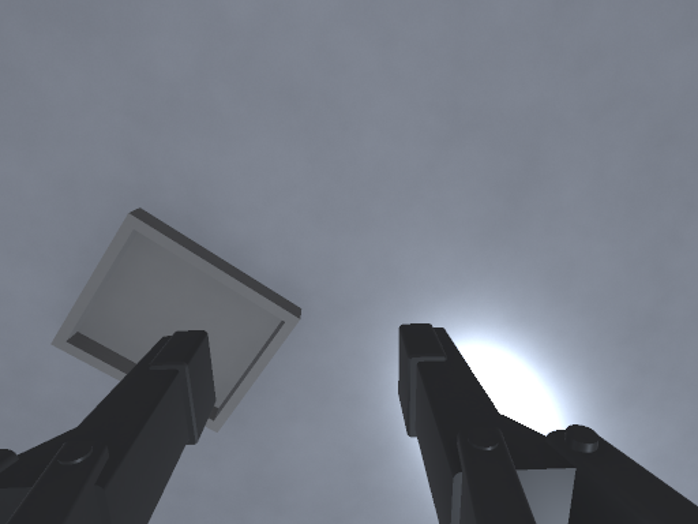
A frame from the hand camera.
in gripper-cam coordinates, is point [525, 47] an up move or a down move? up
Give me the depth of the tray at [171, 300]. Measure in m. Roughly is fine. 0.27 m
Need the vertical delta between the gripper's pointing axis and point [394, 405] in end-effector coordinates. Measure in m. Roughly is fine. down: 0.12 m
